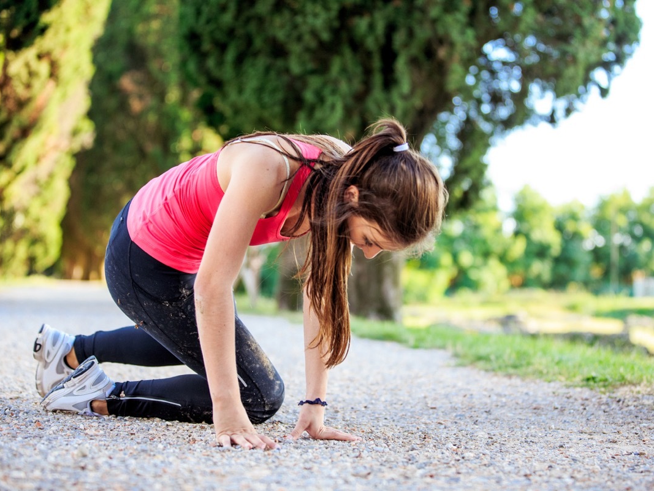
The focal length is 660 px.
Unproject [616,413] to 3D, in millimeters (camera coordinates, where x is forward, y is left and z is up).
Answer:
(3204, -1412, -816)

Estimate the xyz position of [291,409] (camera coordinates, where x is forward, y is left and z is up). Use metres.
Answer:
(3.26, 0.17, -0.80)

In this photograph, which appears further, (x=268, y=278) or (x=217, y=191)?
(x=268, y=278)

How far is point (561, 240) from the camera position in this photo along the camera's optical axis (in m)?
44.0

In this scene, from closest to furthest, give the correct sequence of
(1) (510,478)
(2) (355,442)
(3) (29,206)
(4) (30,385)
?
(1) (510,478) < (2) (355,442) < (4) (30,385) < (3) (29,206)

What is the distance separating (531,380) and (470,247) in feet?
109

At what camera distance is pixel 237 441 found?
2.20 m

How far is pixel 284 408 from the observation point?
3.26 metres

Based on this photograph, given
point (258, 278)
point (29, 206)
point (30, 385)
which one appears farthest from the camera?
point (29, 206)

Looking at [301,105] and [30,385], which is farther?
[301,105]

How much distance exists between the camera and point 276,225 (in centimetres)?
238

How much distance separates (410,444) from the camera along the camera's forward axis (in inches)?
98.1

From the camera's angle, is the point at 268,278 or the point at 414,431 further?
the point at 268,278

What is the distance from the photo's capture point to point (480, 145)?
9.45 m

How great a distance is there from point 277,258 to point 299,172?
35cm

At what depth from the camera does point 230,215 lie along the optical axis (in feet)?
6.82

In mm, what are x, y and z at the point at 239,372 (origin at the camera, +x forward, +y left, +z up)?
(2630, 348, -502)

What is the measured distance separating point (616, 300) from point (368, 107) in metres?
23.6

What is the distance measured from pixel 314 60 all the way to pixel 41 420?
7237mm

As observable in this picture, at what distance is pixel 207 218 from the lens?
7.91ft

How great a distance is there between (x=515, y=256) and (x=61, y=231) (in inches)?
1009

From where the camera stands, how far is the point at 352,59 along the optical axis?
8.85m

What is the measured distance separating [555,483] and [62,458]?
1.46 m
